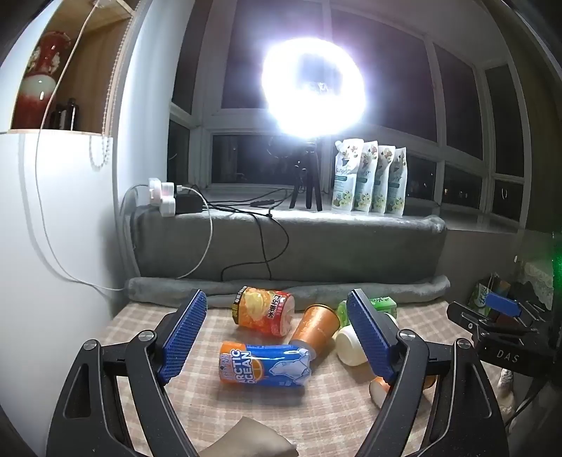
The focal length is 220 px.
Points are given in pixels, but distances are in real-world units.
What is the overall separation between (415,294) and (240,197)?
35.79 inches

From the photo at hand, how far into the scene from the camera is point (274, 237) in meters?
0.448

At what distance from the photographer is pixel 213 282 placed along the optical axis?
446mm

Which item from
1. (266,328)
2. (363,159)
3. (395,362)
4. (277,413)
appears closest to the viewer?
(395,362)

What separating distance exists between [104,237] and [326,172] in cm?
109.2

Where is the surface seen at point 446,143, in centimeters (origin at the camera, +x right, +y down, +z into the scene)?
(124.2, -65.8, 111.4)

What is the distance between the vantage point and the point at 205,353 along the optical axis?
308 mm

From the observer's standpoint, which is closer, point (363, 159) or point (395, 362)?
point (395, 362)

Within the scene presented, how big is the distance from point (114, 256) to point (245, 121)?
939mm

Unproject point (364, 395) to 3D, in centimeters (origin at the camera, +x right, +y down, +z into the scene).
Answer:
(12.7, 23.5, 23.0)

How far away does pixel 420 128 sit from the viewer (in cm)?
110.7

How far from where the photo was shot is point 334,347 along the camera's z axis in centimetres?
33.8

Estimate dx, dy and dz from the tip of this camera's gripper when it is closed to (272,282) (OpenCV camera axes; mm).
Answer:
(-11, 71, 337)

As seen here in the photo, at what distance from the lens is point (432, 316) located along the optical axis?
0.389m

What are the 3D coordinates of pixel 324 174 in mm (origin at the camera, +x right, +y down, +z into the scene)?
(264, -331, 1166)

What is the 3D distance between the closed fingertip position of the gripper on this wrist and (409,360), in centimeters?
8.8

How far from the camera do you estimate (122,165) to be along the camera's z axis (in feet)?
1.366

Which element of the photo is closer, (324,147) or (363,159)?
(363,159)

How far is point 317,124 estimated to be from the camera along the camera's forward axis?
1.570ft

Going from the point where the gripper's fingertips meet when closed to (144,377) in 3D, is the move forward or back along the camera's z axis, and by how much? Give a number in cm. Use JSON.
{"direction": "back", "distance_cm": 8.0}

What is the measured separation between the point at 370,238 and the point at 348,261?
73 millimetres

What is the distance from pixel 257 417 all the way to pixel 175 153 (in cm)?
109.1

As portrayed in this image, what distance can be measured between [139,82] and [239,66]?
800 millimetres

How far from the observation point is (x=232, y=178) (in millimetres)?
1182

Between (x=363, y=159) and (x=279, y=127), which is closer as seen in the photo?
(x=363, y=159)

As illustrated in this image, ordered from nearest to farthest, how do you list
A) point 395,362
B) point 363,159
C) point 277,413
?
point 395,362 → point 277,413 → point 363,159

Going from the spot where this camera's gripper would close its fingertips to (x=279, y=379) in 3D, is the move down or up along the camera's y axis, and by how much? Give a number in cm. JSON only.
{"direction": "down", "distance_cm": 15.4}
